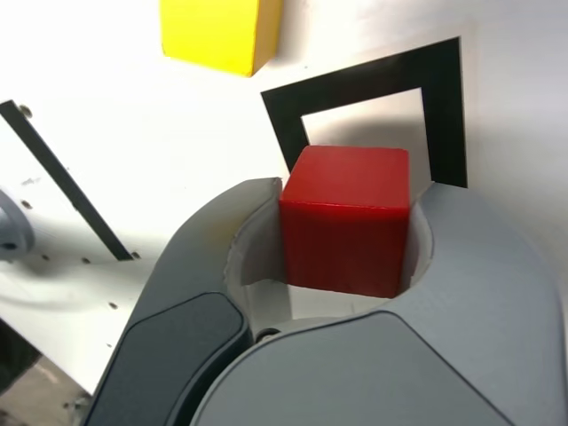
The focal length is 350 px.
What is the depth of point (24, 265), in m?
0.365
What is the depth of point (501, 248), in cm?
7.4
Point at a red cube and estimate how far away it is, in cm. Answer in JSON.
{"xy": [346, 197], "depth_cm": 10.5}
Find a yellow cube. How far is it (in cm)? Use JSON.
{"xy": [229, 35], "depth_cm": 13.4}
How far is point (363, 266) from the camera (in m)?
0.112
